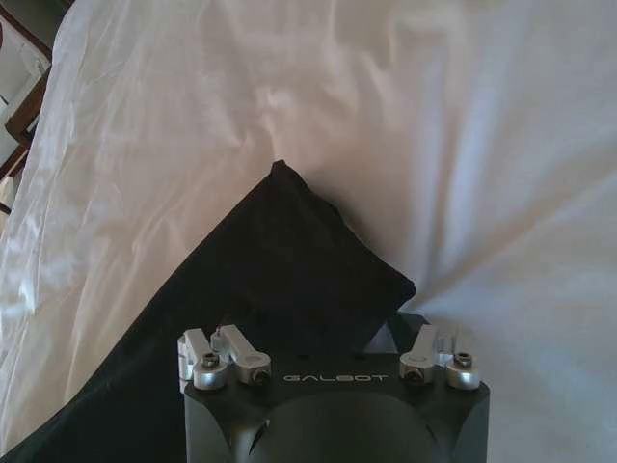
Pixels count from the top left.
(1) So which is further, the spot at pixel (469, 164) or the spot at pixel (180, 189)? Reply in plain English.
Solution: My answer is the spot at pixel (180, 189).
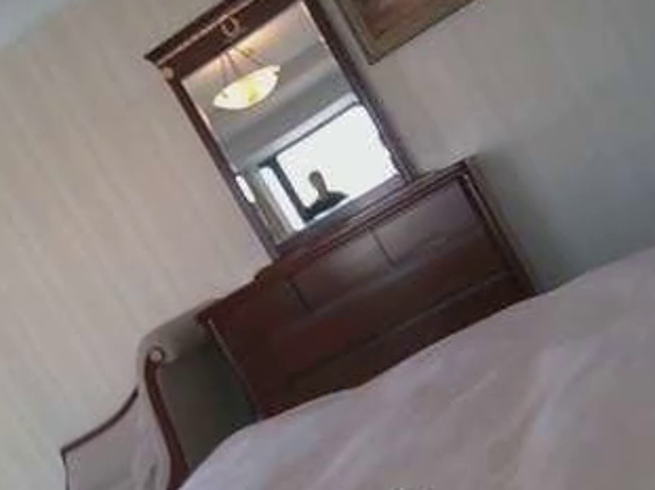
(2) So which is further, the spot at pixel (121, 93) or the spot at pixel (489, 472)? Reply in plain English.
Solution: My answer is the spot at pixel (121, 93).
